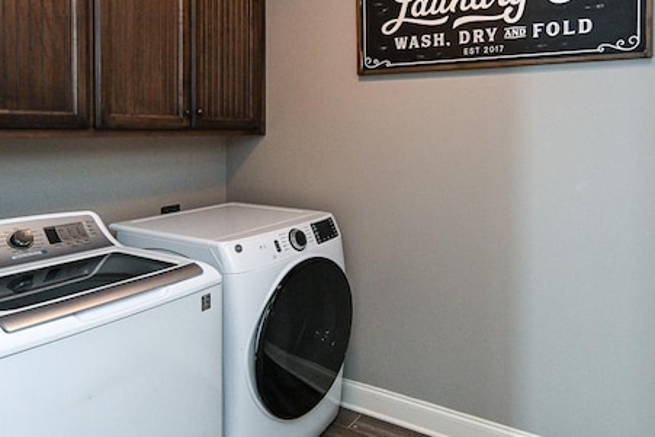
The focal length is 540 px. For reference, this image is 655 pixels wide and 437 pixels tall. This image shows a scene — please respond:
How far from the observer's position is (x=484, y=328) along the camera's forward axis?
2.15 meters

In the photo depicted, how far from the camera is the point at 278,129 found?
2694 millimetres

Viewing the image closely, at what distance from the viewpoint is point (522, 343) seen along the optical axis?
2069mm

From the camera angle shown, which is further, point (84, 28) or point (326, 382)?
point (326, 382)

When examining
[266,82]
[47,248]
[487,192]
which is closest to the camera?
[47,248]

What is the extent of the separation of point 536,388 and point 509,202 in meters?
0.74

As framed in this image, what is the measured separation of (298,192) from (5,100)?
129 cm

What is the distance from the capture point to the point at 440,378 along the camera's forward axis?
7.49ft

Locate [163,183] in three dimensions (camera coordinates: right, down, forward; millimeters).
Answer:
(-748, -157, 2571)

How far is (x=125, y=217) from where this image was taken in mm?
2405

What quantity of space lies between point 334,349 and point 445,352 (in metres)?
0.47

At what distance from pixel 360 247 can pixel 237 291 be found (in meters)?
0.84

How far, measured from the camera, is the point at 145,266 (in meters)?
1.66

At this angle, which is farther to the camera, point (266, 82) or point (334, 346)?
point (266, 82)

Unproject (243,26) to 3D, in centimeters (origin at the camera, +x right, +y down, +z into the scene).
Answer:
(-38, -86, 254)

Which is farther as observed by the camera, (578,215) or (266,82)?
(266,82)

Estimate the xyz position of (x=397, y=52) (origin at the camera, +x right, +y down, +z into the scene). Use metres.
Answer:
(0.29, -0.68, 2.27)

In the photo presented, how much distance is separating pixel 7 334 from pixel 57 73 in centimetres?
96

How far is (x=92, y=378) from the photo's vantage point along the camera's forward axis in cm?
127

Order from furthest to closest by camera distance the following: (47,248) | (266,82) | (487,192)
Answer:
1. (266,82)
2. (487,192)
3. (47,248)

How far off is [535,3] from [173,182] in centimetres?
172

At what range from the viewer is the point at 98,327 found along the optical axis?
128 centimetres

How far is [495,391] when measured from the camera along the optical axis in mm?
2141
